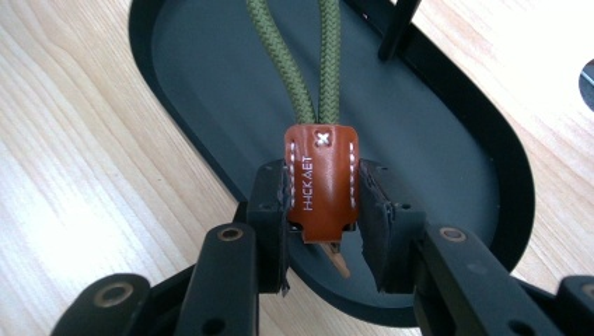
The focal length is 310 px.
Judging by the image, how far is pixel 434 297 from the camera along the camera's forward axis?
0.224 feet

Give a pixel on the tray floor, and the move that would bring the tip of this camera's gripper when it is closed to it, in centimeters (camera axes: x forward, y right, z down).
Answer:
(210, 77), offset (10.8, -7.1, -7.2)

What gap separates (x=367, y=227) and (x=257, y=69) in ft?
0.54

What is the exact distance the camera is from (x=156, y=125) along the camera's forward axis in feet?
0.71

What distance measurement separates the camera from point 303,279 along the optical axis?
0.19m

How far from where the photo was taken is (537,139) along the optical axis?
0.674 ft

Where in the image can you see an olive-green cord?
[286,65]

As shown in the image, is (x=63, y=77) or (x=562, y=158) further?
(x=63, y=77)

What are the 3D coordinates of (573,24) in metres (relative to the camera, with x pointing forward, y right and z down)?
(0.217, 0.198, -0.102)

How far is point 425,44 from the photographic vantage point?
0.19m

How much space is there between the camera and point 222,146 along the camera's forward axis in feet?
0.70

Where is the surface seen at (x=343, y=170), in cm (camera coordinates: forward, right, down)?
(9.5, 1.5, 0.1)

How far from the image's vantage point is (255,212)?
7.4 centimetres

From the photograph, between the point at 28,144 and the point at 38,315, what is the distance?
0.12 metres

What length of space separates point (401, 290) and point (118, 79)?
23.6 cm

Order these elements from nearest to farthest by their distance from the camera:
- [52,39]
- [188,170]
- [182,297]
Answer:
[182,297] < [188,170] < [52,39]

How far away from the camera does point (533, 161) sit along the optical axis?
20.3 centimetres

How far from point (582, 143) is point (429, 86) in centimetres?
10.8

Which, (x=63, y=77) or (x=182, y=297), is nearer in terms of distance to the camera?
(x=182, y=297)
